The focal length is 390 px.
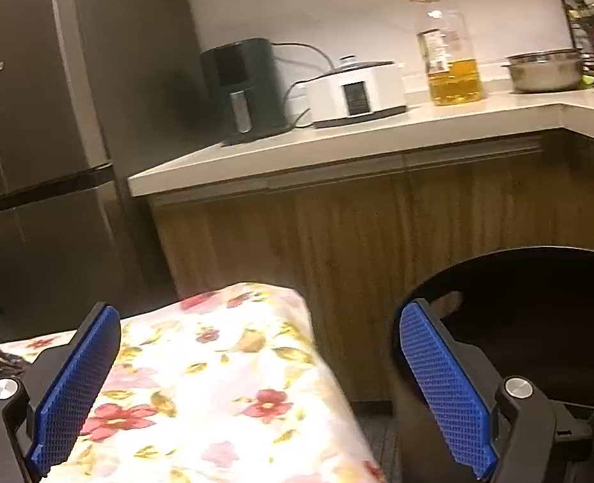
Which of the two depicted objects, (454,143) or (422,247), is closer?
(454,143)

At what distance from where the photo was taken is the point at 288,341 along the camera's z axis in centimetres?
41.1

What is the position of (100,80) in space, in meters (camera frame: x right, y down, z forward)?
(-0.468, -0.383, 0.807)

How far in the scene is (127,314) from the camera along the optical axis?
0.905m

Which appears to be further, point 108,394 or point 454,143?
point 454,143

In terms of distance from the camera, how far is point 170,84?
1098 mm

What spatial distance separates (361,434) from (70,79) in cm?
86.1

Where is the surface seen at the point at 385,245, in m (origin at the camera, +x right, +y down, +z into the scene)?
(0.186, 0.011, 0.820)

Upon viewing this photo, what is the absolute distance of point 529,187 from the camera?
2.291 feet

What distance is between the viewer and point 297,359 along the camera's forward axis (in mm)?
384

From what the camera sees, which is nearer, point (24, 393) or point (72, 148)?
point (24, 393)

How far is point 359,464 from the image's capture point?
250mm

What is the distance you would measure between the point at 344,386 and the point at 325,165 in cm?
57.9

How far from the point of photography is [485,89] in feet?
3.579

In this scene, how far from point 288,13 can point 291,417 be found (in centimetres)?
126.5

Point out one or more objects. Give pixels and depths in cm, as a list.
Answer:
- trash bin [543,363]: 32.2 cm
- counter [357,145]: 74.7 cm

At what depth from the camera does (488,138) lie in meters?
0.687

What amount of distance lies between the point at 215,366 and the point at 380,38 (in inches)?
44.92
